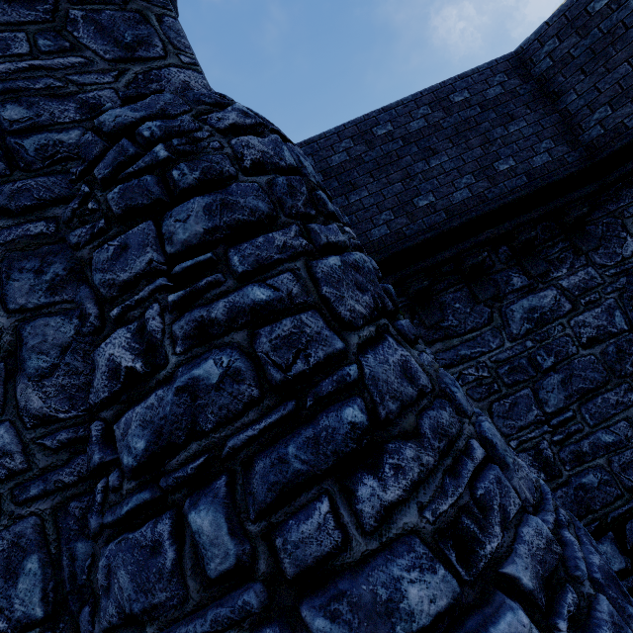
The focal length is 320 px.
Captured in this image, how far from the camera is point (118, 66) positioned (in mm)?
3080

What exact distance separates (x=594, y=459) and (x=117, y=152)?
726 centimetres

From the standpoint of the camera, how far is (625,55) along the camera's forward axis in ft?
16.0

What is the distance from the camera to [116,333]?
2.22m

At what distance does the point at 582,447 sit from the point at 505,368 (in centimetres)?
159

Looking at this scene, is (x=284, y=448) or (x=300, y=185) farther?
(x=300, y=185)

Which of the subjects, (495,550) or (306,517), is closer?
(306,517)

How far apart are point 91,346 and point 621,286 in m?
7.52

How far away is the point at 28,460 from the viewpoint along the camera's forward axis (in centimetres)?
203

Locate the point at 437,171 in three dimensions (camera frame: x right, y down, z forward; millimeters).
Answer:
(2041, -2441, 5332)

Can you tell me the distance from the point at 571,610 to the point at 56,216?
14.3 ft

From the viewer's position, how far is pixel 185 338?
2059 mm

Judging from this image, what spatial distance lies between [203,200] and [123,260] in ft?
2.42

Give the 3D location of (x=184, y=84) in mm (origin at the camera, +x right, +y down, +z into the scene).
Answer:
(-1335, -2346, 3201)

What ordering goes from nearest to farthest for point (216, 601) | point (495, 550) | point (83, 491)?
point (216, 601) < point (495, 550) < point (83, 491)

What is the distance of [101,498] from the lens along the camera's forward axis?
201 centimetres

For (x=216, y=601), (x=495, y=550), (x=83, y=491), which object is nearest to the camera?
(x=216, y=601)

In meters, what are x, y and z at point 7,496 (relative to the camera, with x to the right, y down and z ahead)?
(-1.91, 1.11, 1.96)

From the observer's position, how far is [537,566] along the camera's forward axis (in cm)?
187

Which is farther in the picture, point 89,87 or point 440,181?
point 440,181

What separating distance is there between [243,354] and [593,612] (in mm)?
2561

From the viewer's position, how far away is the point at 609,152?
5.12 metres

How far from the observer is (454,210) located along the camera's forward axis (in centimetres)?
519
